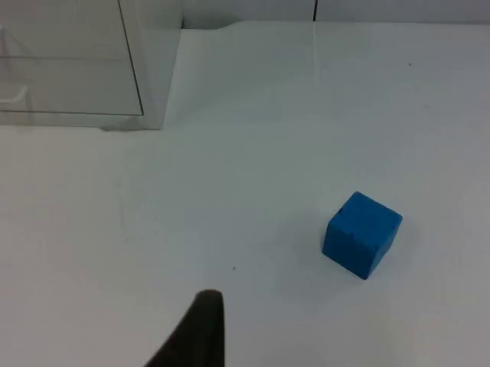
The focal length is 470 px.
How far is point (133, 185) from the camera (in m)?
0.51
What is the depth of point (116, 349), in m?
0.39
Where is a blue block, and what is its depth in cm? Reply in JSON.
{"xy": [361, 233], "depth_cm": 40.3}
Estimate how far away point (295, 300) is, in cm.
42.0
